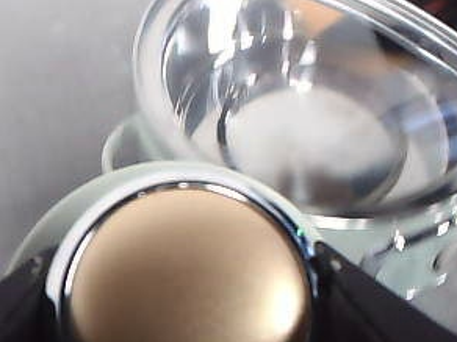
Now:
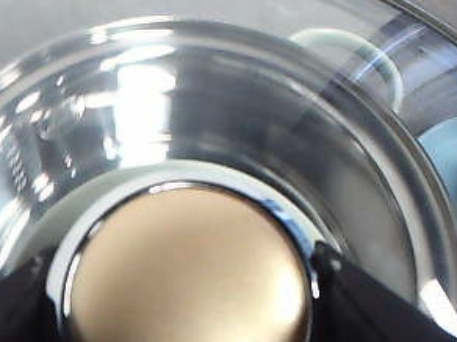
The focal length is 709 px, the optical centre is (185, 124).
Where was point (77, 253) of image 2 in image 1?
moved
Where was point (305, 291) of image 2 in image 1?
moved
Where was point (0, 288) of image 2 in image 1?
on the gripper
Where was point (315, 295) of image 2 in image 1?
moved
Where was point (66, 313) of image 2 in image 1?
moved
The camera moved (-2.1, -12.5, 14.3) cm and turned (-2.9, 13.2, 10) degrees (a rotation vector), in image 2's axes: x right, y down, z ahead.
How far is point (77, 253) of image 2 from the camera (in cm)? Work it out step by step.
Match in image 1: it moved, so can't triangulate
Depth by eye ≈ 10.9 cm
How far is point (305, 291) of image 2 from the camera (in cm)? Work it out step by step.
Match in image 1: it moved, so can't triangulate
Depth by eye ≈ 11.0 cm
